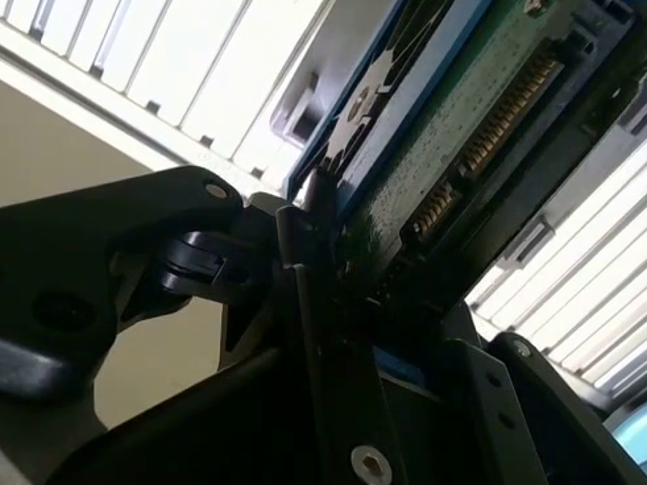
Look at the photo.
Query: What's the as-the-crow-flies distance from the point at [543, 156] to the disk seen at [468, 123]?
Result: 1.5 cm.
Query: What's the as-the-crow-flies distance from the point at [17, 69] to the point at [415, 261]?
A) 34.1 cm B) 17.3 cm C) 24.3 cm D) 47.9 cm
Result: A) 34.1 cm
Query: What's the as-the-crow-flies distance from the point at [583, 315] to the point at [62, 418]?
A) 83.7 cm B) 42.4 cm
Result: B) 42.4 cm
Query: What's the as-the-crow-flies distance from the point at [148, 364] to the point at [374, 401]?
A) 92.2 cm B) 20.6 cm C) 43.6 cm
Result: C) 43.6 cm
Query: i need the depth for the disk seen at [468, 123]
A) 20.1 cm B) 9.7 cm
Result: B) 9.7 cm
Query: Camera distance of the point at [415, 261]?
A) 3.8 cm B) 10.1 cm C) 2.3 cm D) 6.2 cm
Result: B) 10.1 cm
